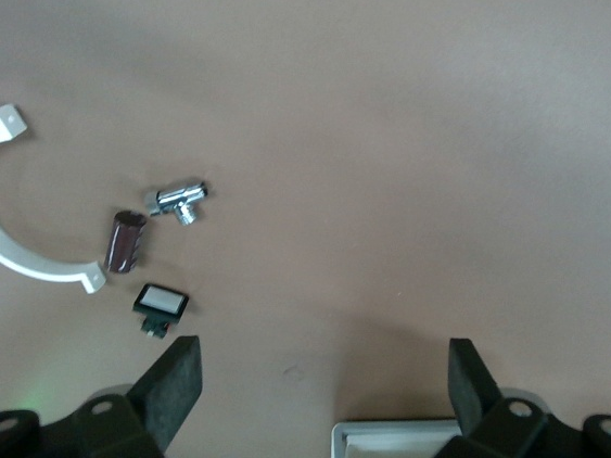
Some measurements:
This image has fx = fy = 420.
1. Sanity check: how long is the dark red cylinder at x=126, y=242 really (cm)? Reply in plain English.
Around 6.7 cm long.
2. Can you measure the curved white clip at x=43, y=264 to the small chrome fitting at x=179, y=199 (cm)? Reply in plain English.
About 17.9 cm, straight-line.
